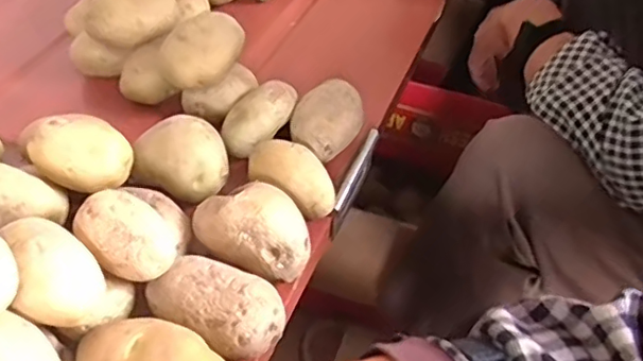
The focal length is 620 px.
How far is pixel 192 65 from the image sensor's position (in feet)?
1.704

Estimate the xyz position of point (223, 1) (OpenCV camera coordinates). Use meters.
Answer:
(-0.111, -0.202, 0.696)

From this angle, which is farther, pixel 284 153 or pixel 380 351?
pixel 284 153

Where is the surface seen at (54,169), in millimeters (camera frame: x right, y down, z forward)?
(-187, -8, 431)

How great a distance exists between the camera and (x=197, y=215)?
43.9 cm

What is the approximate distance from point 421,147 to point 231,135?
0.456 meters

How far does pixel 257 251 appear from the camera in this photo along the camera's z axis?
429mm

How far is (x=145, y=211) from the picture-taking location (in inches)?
15.74

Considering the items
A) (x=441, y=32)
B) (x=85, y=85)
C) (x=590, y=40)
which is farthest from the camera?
(x=441, y=32)

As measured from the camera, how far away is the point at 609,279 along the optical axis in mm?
534

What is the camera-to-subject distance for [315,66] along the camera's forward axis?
775 mm

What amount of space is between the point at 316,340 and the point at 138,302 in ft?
1.575

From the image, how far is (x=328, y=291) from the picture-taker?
2.588ft

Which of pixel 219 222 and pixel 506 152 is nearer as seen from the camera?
pixel 219 222

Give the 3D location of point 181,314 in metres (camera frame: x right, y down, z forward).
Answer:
(-0.089, 0.085, 0.391)

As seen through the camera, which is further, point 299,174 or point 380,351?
point 299,174

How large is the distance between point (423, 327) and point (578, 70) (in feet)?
0.954

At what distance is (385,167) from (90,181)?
1.899 feet

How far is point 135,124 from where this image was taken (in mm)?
564

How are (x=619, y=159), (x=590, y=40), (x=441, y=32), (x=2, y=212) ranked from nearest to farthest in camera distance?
(x=2, y=212)
(x=619, y=159)
(x=590, y=40)
(x=441, y=32)

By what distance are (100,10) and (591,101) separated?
41.6cm

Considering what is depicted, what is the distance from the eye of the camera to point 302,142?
507 mm

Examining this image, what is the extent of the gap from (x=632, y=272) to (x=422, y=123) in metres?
0.427
